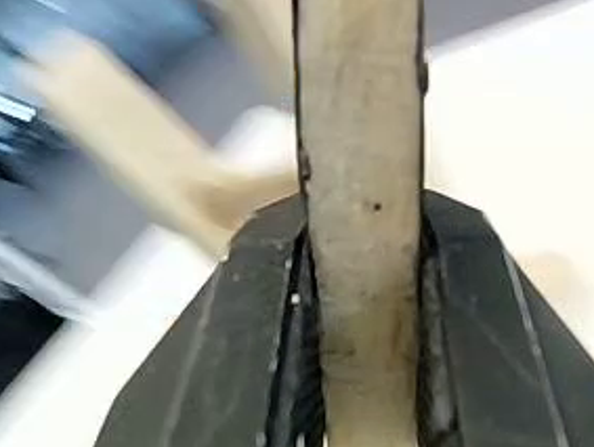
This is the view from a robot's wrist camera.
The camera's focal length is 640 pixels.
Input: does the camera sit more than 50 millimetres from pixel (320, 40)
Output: yes
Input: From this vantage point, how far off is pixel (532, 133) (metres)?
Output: 0.395 metres, roughly.
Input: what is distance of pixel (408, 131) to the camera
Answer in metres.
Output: About 0.067 metres.
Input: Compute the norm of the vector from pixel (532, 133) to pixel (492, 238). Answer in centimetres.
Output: I get 35.1 centimetres.
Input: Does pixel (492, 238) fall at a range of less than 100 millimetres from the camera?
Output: yes
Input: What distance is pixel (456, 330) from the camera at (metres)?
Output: Depth: 0.062 metres.
